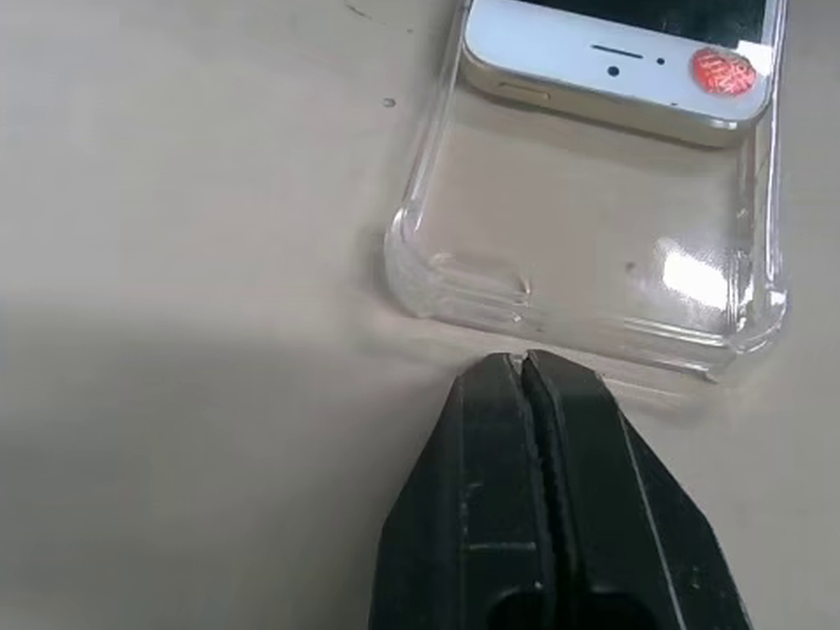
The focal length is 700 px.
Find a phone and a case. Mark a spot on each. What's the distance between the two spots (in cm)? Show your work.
Phone: at (644, 28), depth ≈ 12.1 cm
Case: at (579, 236), depth ≈ 11.2 cm
Gap in the image plane ≈ 4.1 cm
Depth gap = 12.1 − 11.2 = 0.9 cm
Distance = √(gap in the image plane² + depth gap²) = √(4.1² + 0.9²) = 4.2 cm
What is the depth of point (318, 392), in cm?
10.1
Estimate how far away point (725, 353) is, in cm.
10.5
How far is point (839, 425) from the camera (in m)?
0.102
